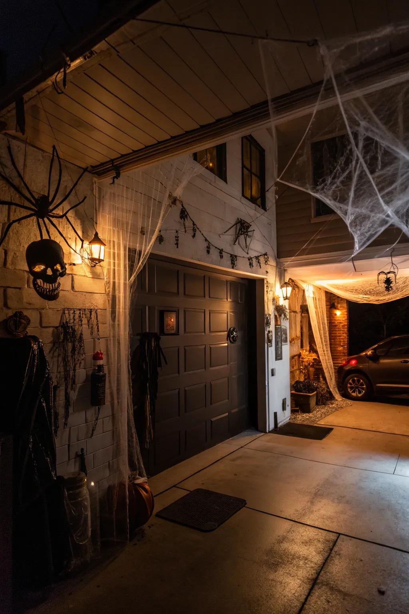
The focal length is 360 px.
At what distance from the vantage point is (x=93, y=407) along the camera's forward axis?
10.9 ft

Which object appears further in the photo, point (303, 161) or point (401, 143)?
point (303, 161)

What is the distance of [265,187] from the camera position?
739 cm

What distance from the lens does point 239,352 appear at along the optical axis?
21.4ft

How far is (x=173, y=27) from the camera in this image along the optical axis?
5.82ft

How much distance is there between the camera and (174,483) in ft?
14.3

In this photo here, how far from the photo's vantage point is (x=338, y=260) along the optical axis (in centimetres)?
683

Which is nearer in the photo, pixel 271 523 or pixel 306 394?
pixel 271 523

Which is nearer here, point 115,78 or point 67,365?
point 115,78

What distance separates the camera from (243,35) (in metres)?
1.83

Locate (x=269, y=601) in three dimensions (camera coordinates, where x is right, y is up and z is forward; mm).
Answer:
(444, -2024, 2477)

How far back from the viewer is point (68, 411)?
10.0ft

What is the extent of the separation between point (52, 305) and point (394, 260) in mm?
6016

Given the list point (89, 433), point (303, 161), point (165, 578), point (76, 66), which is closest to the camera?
point (76, 66)

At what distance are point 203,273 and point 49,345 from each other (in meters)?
2.99

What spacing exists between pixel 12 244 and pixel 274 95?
214cm

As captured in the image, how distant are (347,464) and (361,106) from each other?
14.3 feet

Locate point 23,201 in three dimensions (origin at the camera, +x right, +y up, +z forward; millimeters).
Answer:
(-1419, 826, 2826)

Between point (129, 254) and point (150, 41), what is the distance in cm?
214

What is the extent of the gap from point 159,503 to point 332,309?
8330 millimetres

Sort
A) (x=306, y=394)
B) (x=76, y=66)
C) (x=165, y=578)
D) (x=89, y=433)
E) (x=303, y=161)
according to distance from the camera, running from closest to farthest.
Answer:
(x=76, y=66), (x=165, y=578), (x=89, y=433), (x=303, y=161), (x=306, y=394)

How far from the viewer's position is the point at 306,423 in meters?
7.14

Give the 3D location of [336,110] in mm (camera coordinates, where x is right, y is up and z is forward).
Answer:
(1169, 1748, 3197)
